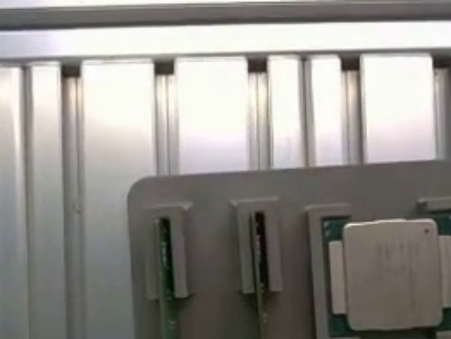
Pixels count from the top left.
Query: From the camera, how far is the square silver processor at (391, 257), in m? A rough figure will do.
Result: Approximately 0.27 m.
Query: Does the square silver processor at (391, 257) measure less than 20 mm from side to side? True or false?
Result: False.
